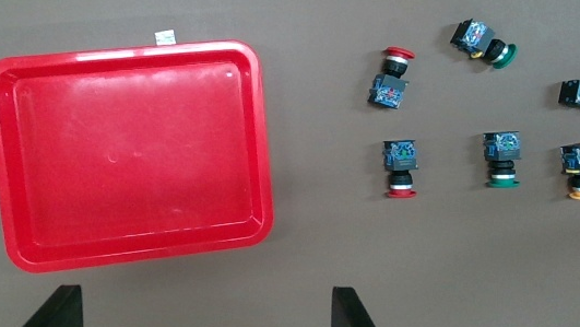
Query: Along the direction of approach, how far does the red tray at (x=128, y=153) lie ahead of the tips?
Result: approx. 0.399 m
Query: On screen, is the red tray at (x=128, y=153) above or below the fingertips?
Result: above
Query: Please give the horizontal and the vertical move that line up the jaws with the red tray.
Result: left by 0.132 m and up by 0.004 m
